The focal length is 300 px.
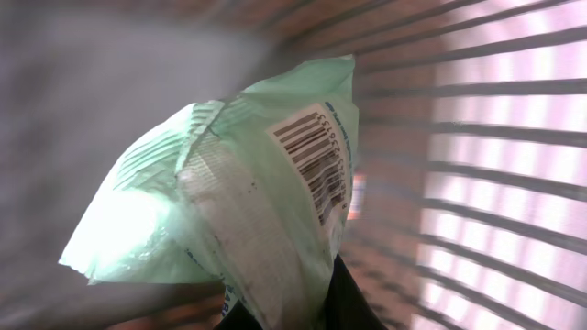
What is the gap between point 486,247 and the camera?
9.74 inches

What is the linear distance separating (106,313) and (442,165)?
306 mm

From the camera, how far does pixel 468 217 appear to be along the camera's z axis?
25.7 centimetres

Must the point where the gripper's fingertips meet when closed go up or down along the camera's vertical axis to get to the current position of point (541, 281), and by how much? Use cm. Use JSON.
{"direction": "down", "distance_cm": 5.3}

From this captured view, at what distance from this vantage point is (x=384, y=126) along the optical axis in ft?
0.990

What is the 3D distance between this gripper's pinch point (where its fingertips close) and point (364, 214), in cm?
25.0

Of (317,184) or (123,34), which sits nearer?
(317,184)

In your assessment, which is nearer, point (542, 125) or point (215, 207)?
point (215, 207)

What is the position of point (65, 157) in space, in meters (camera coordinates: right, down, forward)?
(-0.154, -0.006, 0.196)

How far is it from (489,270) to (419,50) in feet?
0.640

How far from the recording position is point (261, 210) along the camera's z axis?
74 mm

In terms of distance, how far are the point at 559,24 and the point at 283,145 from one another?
21.8cm

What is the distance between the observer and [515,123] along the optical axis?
8.77 inches

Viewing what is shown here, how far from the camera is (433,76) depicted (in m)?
0.261

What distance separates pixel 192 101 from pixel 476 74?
0.742 ft

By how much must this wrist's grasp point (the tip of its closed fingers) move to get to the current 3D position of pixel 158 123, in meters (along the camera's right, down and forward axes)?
(-0.102, -0.066, 0.126)

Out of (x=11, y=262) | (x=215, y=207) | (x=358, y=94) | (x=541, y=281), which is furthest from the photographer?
(x=358, y=94)

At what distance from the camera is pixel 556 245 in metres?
0.212

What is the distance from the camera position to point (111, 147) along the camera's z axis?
20.9cm

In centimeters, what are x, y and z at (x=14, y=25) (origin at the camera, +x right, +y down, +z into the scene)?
(-16.0, -8.0, 16.8)

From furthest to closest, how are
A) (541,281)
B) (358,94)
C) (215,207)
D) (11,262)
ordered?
(358,94) > (541,281) > (11,262) > (215,207)

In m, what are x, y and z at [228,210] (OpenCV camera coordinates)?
(-0.016, 0.010, 0.070)

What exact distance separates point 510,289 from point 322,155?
24.3 cm

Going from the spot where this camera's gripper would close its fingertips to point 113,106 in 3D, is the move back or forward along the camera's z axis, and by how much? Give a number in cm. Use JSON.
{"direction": "forward", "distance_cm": 10.9}

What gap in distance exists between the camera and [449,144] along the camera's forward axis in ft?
0.858

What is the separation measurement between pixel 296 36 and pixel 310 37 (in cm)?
1.1
